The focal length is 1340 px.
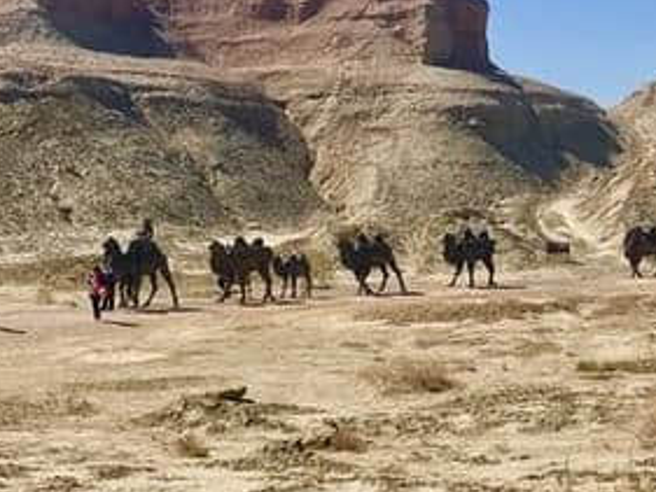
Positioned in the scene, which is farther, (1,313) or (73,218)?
(73,218)

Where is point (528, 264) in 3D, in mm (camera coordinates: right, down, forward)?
(7195, 679, 47603)

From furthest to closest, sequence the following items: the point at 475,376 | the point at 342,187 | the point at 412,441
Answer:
the point at 342,187
the point at 475,376
the point at 412,441

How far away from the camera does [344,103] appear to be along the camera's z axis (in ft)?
257

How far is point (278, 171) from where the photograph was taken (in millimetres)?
69411

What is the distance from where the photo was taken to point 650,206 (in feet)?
187

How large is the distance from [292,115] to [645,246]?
3886 centimetres

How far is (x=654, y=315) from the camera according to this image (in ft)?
93.2

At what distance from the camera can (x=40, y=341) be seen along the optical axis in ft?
87.0

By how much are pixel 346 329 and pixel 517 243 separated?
23947 millimetres

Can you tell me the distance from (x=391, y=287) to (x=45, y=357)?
18121mm

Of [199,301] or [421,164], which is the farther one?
[421,164]

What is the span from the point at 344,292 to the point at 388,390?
20.8 meters

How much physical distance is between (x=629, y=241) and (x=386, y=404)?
27.0 metres

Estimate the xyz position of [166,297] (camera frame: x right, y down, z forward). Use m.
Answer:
(-4.55, 1.45, 38.64)

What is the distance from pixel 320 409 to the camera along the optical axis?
1680cm

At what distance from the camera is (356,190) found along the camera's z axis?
2661 inches

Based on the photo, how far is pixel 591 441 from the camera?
43.5 ft

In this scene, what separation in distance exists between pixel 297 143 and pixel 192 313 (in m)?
43.1

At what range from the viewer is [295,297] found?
3731cm

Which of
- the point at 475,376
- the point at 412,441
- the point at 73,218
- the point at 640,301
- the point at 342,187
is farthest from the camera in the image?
the point at 342,187

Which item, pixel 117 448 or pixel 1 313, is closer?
pixel 117 448

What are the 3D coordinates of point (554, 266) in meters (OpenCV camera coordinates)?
(8.07, 0.76, 47.28)
